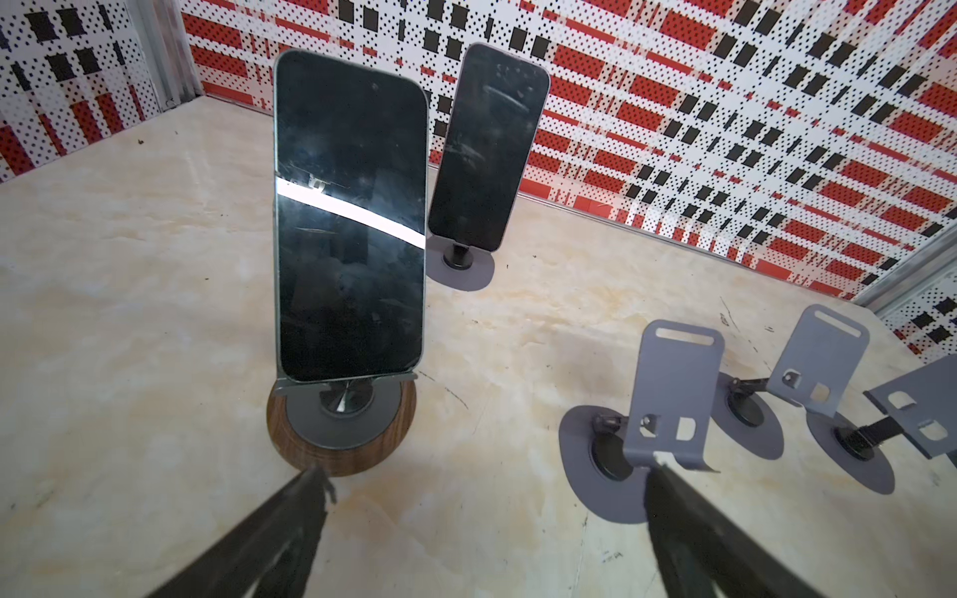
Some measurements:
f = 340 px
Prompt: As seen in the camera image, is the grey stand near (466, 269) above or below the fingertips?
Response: above

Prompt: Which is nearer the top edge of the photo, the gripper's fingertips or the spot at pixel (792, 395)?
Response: the spot at pixel (792, 395)

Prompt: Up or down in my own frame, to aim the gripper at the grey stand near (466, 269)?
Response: down

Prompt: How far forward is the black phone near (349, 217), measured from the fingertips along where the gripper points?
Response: 10.7 cm

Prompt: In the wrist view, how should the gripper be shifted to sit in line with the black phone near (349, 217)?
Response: 6.6 cm to the left; 4.5 cm up

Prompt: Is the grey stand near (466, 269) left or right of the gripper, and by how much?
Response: 1.6 cm to the left

